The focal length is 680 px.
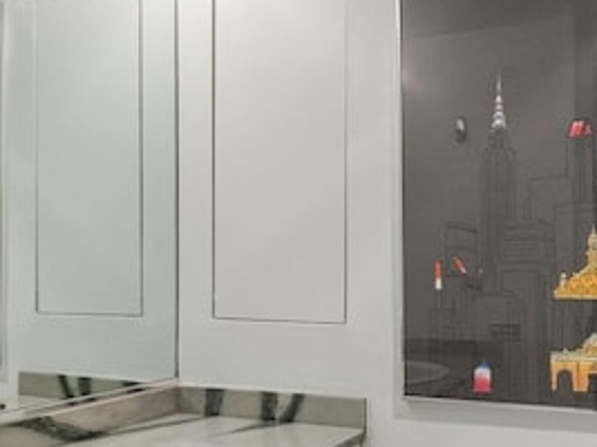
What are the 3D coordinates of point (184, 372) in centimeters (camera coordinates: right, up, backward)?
(-30, -40, -185)

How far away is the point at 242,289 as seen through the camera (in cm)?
177

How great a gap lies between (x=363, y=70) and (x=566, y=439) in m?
0.95

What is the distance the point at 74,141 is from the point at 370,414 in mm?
990

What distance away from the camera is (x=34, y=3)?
69.6 inches

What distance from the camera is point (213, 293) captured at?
5.97 ft

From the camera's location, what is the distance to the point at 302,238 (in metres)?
1.68

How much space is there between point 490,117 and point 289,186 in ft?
1.71

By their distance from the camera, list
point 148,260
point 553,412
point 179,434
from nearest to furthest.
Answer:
point 553,412 → point 179,434 → point 148,260

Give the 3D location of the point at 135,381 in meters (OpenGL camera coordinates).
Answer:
(-0.41, -0.41, -1.79)

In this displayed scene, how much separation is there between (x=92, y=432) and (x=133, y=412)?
123mm

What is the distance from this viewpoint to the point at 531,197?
4.57 feet

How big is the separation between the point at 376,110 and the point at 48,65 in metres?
0.79

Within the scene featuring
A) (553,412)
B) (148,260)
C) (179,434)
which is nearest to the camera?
(553,412)

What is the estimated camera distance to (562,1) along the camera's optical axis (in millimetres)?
1403

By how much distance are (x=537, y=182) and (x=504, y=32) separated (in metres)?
0.33

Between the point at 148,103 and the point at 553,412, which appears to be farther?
the point at 148,103

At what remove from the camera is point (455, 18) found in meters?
1.52

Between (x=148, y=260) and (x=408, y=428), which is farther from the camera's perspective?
(x=148, y=260)

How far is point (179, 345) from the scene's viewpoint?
73.6 inches

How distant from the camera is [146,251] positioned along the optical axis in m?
1.90

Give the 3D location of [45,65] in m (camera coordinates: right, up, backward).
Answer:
(-0.58, 0.36, -1.77)

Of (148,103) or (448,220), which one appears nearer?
(448,220)
